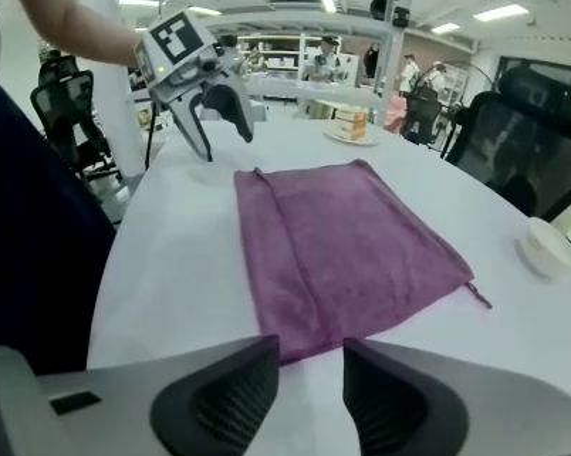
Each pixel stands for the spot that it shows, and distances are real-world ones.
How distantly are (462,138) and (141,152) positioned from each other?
236.8 centimetres

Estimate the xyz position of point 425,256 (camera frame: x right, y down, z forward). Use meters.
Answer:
(0.160, 0.033, 0.213)

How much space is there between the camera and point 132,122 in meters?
1.590

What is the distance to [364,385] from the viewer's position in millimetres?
79

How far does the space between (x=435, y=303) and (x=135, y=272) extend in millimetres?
307

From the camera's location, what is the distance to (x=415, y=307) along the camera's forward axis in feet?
0.553

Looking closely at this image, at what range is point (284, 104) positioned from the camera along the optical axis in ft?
15.424

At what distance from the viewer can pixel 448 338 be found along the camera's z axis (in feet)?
0.471

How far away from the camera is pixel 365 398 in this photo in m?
0.077

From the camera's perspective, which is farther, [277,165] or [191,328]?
[277,165]

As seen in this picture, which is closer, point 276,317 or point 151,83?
point 276,317

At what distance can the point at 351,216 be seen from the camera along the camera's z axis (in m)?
0.267

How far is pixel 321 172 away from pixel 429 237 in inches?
8.04

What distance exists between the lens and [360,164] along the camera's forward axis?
38.0 centimetres

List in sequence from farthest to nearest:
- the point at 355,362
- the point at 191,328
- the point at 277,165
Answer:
the point at 277,165
the point at 191,328
the point at 355,362

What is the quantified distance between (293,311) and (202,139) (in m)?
0.249

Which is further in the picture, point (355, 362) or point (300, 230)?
point (300, 230)

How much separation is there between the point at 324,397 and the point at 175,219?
0.256m

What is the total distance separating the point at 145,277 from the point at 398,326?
24.6cm

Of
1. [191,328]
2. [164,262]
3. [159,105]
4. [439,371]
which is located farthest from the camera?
[159,105]

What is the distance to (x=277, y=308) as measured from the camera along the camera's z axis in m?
0.176

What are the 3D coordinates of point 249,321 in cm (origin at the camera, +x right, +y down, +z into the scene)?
(-3.1, 7.7, 16.8)

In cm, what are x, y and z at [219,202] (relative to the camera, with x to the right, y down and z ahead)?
(-9.2, -3.6, 29.4)
